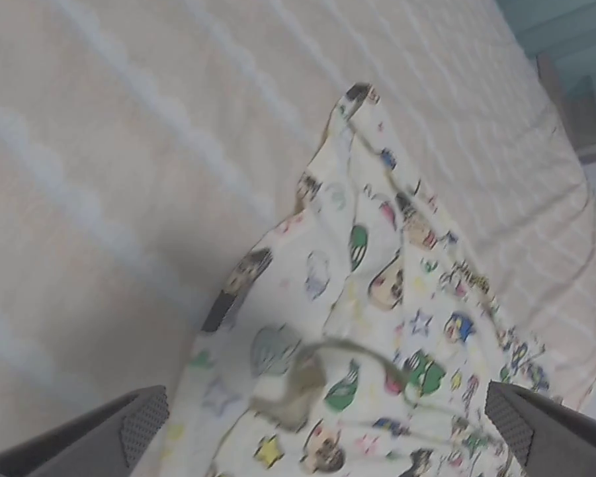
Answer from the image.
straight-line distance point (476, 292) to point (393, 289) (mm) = 146
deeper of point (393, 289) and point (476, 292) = point (476, 292)
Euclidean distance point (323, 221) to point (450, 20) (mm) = 521
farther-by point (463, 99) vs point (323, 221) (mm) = 217
